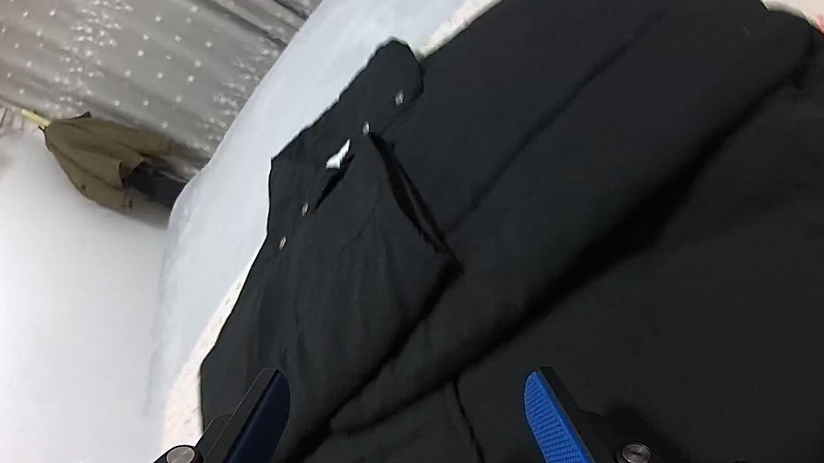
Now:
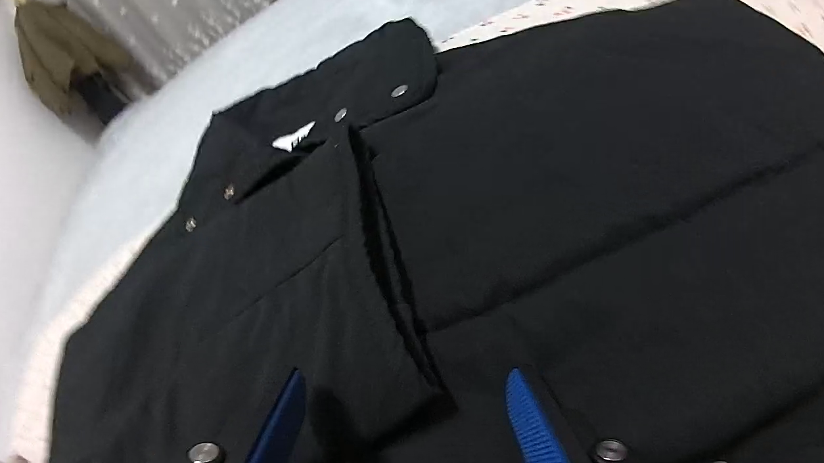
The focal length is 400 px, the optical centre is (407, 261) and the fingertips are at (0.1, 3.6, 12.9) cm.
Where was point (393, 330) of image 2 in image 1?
[423, 240]
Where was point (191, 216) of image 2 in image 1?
[282, 235]
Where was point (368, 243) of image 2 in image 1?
[396, 196]
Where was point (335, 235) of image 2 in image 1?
[377, 200]
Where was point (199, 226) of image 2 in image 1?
[290, 239]
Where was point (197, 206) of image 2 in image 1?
[284, 227]
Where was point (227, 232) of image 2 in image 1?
[312, 232]
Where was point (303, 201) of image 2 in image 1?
[355, 191]
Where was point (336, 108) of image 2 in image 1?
[361, 125]
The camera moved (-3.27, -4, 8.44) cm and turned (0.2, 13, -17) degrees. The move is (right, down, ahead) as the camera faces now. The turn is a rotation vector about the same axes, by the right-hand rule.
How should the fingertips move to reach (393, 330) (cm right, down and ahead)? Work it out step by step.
Match in image 1: (423, 240)
Lens distortion: small
Without the rotation = (423, 240) rotated by (-0.2, -13, 17) degrees = (338, 233)
Parallax in y = 233 - 330 = -97 px
Pixels from centre = 233 - 261 = -28 px
Depth = (focal length * move down - pixels from centre * move ahead) / parallax = (400 * (-4) - (-28) * 8.44) / (-97) = (-1600 - (-236.32)) / (-97) = -1363.68 / (-97) = 14.1 cm
Right of the camera = (x - centre x) * depth / focal length = (393 - 407) * 14.1 / 400 = -0.5 cm
Down from the camera = (y - centre y) * depth / focal length = (330 - 261) * 14.1 / 400 = 2.4 cm
Offset = (right, down, depth) - fingertips = (-0.5, 2.4, 14.1) - (0.1, 3.6, 12.9) = (-0.6, -1.2, 1.2) cm
Between the fingers? maybe
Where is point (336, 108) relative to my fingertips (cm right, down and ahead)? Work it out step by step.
Match in image 1: (361, 125)
Lens distortion: too large to triangulate
Estimated depth: about 28.3 cm
Right of the camera: about -5.3 cm
Down from the camera: about -11.6 cm
Offset = (right, down, depth) - fingertips = (-5.3, -11.6, 28.3) - (0.1, 3.6, 12.9) = (-5.4, -15.2, 15.4) cm
Between the fingers? no
